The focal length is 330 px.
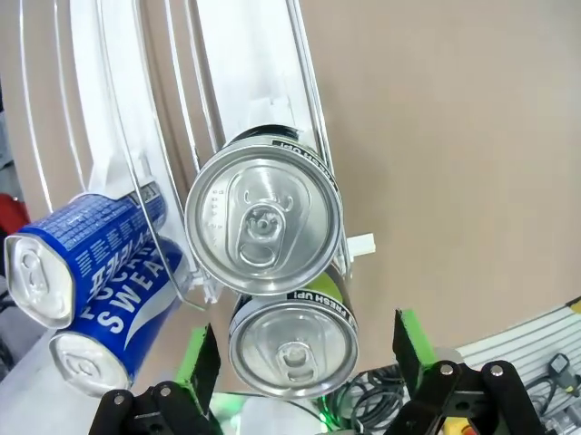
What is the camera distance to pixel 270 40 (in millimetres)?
211

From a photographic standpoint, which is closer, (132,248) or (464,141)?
(132,248)

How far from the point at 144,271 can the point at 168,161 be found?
89mm

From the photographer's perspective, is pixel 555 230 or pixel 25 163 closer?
pixel 25 163

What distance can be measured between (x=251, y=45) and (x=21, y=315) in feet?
6.85

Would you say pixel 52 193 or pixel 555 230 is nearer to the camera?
pixel 52 193

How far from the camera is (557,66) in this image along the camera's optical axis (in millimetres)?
216

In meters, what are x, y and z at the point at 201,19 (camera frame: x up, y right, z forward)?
(0.162, -0.072, 0.203)

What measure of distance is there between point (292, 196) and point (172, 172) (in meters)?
0.17

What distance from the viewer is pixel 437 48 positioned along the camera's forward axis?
21.7 centimetres

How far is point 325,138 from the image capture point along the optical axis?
0.24 m

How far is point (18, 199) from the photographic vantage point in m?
0.99

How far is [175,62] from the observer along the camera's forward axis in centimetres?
21.6

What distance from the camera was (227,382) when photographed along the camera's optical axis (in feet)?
1.05

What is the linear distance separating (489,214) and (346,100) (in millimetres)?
166

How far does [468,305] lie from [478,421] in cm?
24.0

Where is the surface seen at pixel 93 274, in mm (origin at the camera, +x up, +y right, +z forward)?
(-20, -101, 140)

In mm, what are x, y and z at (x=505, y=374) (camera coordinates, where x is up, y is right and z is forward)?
(-47, 69, 87)

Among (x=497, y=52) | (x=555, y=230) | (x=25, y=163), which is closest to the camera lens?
(x=497, y=52)

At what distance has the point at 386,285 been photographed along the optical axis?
0.939ft

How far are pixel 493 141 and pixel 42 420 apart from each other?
1.61 metres

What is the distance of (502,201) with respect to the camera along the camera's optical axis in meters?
0.26

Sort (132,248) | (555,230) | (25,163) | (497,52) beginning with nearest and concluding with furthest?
(132,248) → (497,52) → (25,163) → (555,230)
